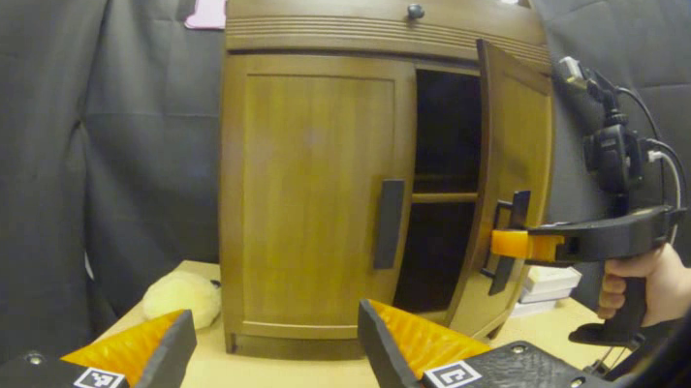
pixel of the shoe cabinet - (322, 192)
